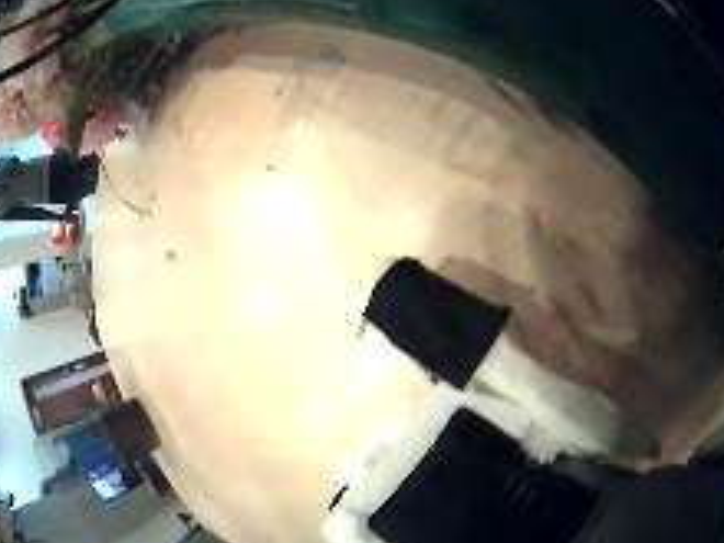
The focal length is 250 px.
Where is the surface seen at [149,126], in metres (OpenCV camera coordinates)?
(-0.179, -0.134, 0.153)

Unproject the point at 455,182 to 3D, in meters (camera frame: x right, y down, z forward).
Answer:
(0.026, -0.025, 0.067)

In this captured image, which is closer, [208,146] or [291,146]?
[291,146]

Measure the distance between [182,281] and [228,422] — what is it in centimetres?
10.8

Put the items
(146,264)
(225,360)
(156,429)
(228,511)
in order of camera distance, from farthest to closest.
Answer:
(156,429)
(228,511)
(146,264)
(225,360)

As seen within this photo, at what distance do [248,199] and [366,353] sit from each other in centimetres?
8.3

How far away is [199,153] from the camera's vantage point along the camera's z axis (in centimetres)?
11.8

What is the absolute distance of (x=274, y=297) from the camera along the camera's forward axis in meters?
0.102

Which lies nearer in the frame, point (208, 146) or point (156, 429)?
point (208, 146)

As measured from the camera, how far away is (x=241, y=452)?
14.4cm

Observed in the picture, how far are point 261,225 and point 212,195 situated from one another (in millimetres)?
43

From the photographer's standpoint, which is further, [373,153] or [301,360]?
[301,360]

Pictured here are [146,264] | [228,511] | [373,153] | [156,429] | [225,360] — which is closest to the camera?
[373,153]

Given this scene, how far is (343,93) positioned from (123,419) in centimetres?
58.1

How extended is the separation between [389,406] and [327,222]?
71 millimetres

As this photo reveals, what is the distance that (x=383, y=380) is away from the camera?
0.273 feet

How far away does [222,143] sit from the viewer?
4.23 inches

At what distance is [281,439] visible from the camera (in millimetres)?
116

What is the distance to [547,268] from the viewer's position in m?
0.058

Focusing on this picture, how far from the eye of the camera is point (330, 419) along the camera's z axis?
0.097 m

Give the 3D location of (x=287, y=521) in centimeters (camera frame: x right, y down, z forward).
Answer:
(-5.8, 20.8, 13.7)

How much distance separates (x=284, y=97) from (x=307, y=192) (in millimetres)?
45

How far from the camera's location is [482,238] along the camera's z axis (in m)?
0.065
